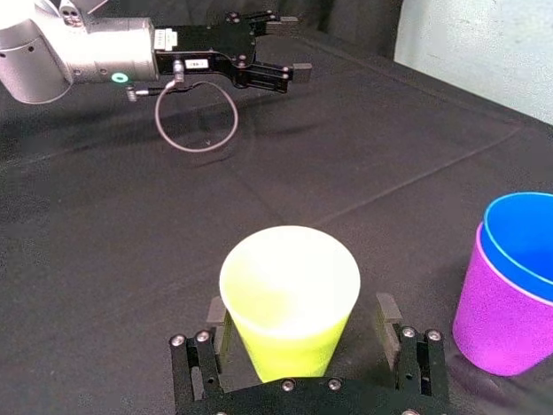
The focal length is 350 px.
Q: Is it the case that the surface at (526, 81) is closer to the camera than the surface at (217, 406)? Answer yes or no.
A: no
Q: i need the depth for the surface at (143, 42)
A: 32.0 cm
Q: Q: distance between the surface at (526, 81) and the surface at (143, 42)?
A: 69.3 cm
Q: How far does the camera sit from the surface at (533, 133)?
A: 38.9 cm
